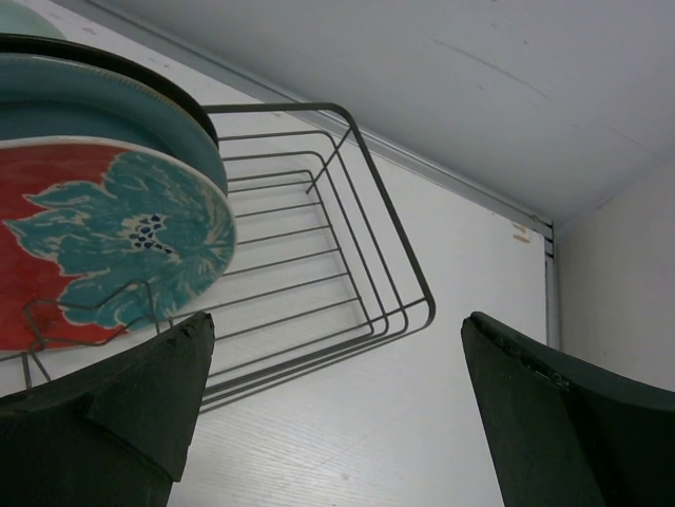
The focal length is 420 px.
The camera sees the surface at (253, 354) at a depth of 401 mm.
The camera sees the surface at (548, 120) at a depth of 552 mm.
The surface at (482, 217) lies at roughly 605 mm from the camera.
